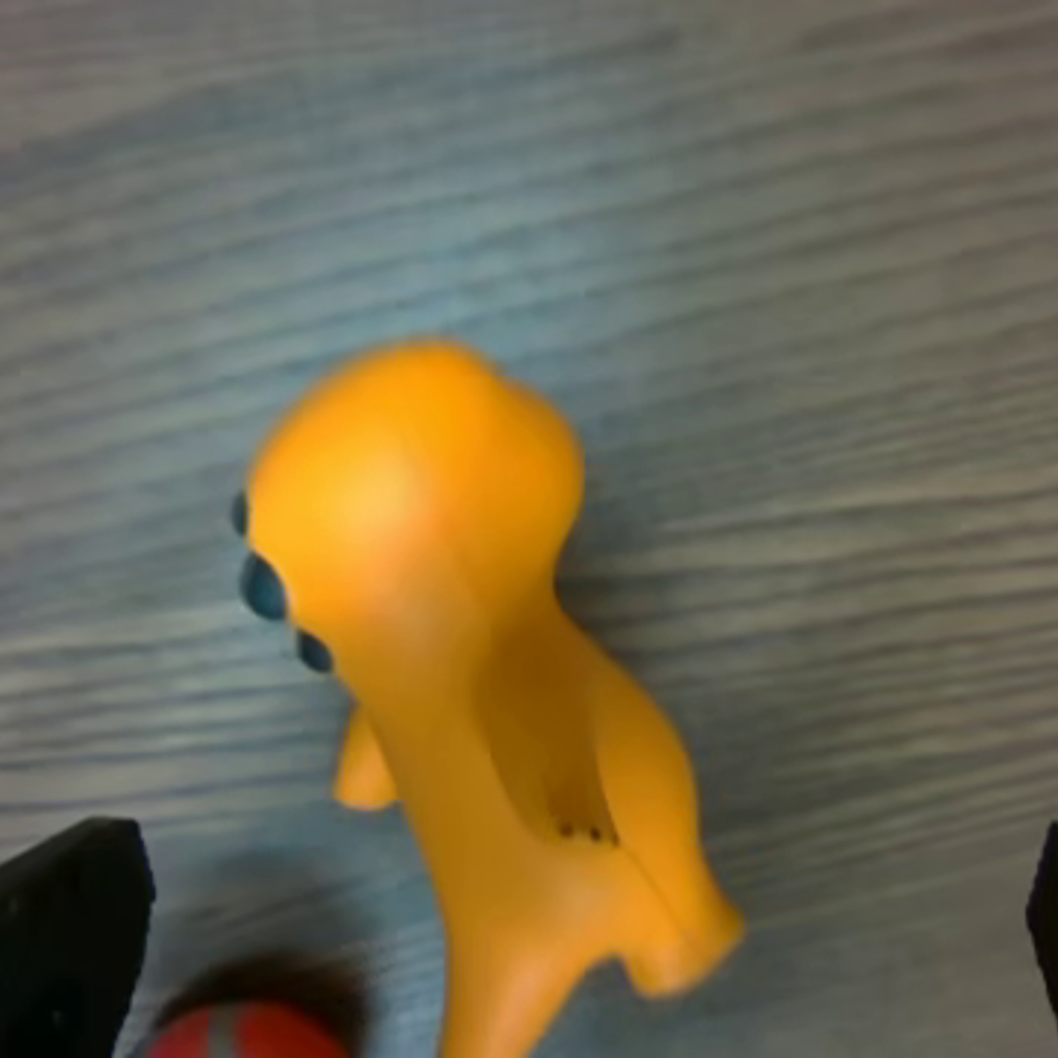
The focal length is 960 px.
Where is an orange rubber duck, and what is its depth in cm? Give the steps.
Pixel: (404, 512)
Edges: (349, 365), (587, 969)
Size in the image = √((587 - 349)² + (969 - 365)²) = 649 px
True size ≈ 11.9 cm
Depth = focal length × true size / size in the image = 960 × 11.9 / 649 = 17.6 cm
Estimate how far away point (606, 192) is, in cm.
23.0
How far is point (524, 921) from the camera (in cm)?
17.2
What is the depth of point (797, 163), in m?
0.23
